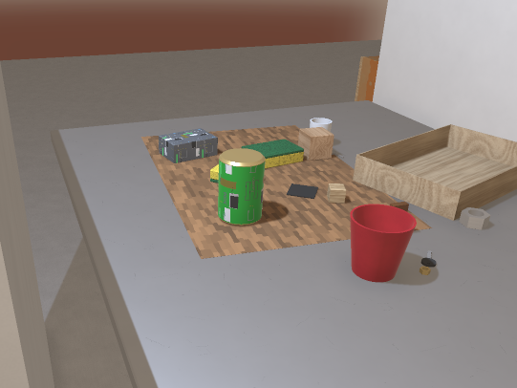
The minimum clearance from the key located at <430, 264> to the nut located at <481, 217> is 12.1cm.
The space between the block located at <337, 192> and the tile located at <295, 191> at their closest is 2.0cm.
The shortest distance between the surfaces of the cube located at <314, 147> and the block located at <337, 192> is 18.0cm.
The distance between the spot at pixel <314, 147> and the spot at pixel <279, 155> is 8.6cm.
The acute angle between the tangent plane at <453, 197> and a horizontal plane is 89°.
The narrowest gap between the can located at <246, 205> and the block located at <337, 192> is 13.5cm.
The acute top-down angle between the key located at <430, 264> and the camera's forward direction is 8°.
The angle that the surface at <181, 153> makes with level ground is 90°.
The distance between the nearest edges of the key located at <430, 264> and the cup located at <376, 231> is 4.7cm.
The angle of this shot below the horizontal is 24°.
